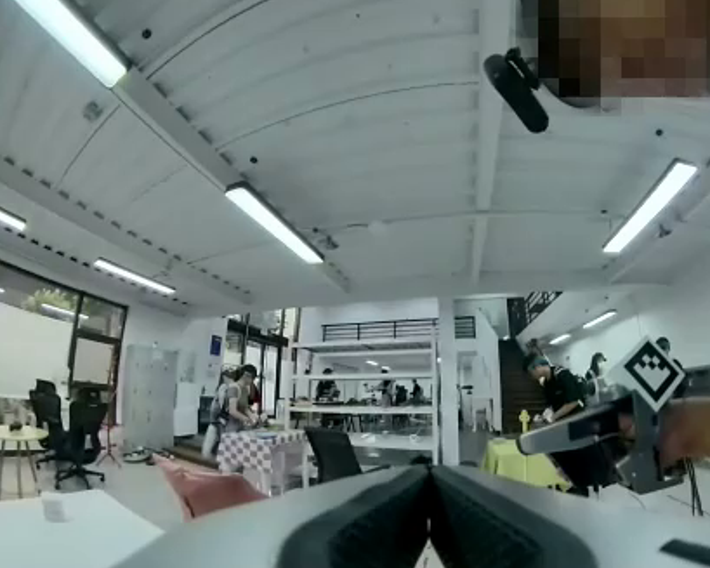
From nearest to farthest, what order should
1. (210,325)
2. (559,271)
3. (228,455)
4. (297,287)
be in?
1. (228,455)
2. (559,271)
3. (297,287)
4. (210,325)

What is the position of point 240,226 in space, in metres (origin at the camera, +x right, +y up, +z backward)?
(-1.174, 0.601, -2.737)

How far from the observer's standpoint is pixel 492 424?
151.37 inches

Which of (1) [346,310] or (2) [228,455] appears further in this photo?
(1) [346,310]

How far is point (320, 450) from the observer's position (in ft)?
5.45

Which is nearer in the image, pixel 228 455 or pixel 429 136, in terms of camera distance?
pixel 429 136

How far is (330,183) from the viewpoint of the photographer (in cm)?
213.8

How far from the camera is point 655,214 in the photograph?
1140 mm

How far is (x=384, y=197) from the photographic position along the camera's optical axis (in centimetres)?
222.6

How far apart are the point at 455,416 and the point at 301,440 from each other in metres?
1.88

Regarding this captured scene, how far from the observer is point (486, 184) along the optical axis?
167.9 cm

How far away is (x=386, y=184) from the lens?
2092 millimetres

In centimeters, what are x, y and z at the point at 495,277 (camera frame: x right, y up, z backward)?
(185.1, 15.1, -318.1)

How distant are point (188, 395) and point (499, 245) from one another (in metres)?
5.60

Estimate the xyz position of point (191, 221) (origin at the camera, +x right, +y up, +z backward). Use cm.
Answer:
(-165.4, 66.6, -261.0)

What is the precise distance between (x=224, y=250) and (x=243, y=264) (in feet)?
1.30

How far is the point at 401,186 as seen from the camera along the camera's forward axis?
209.1cm

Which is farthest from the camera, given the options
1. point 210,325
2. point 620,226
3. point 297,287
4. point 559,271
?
point 210,325

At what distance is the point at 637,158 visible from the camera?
46.87 inches

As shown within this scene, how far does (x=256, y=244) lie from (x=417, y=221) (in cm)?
179.1

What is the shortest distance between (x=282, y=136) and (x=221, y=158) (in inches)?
19.97

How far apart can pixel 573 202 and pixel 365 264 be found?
2427 mm

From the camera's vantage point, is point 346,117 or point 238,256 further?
point 238,256
